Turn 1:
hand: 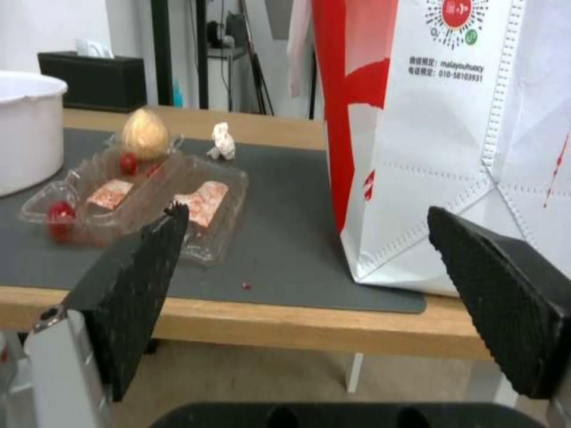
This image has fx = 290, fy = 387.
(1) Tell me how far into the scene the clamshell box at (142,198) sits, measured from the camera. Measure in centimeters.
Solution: 35.3 cm
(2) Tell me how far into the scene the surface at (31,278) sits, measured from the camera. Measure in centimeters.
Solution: 28.9 cm
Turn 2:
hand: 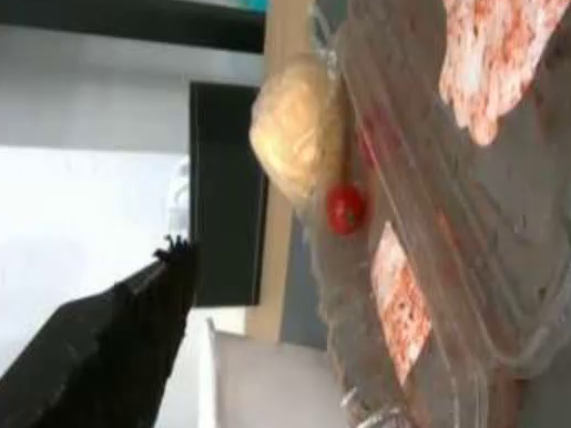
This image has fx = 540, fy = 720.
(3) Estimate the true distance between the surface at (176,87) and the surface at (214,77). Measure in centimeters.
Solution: 7.4 cm
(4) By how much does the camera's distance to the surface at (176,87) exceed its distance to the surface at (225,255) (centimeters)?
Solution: 21.3 cm
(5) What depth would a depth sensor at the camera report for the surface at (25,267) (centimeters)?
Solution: 86.5 cm
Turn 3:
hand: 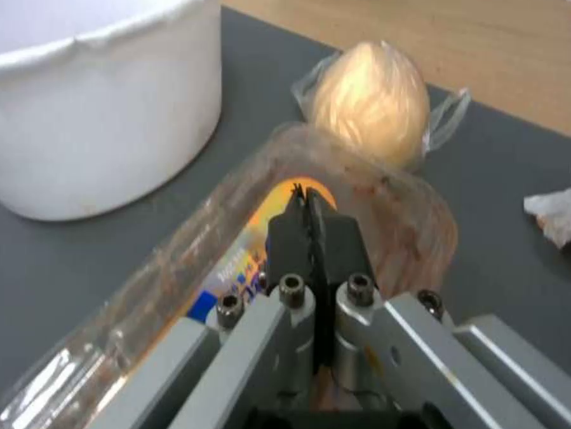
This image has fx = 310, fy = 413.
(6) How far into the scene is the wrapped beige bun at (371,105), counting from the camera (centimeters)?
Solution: 18.7 cm
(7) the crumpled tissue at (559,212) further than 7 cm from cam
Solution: Yes
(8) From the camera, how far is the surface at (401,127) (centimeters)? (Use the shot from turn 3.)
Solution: 18.8 cm
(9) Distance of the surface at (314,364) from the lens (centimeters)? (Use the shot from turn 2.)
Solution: 38.3 cm
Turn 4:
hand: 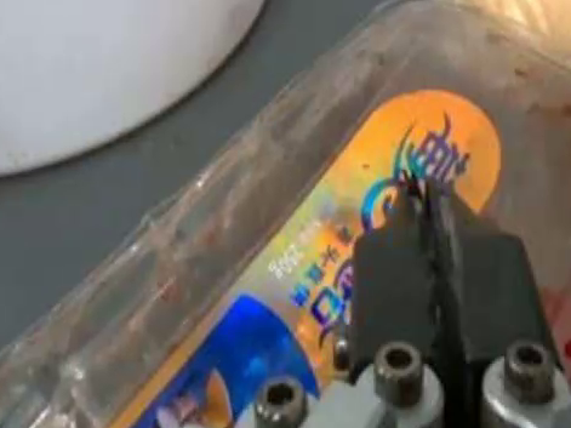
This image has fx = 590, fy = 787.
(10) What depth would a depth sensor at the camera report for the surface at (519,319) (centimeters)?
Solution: 9.6 cm
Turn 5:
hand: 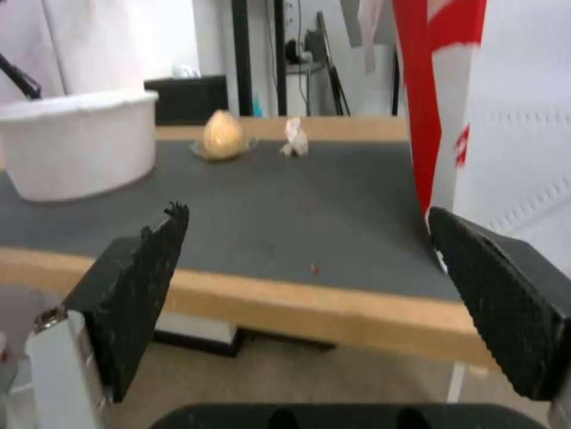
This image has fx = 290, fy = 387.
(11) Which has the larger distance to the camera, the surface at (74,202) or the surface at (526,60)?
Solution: The surface at (74,202)
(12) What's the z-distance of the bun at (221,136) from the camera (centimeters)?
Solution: 50.6 cm
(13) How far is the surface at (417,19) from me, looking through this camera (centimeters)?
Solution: 24.5 cm
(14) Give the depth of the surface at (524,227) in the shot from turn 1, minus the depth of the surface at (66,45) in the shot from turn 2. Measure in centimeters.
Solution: -70.7 cm
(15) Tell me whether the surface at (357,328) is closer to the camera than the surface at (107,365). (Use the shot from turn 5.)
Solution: No
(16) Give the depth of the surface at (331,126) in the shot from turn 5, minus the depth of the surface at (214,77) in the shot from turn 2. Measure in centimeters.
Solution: -26.4 cm
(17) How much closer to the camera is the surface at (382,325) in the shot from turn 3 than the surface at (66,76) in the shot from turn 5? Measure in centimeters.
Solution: 95.4 cm
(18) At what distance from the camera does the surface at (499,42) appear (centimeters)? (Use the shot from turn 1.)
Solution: 22.9 cm
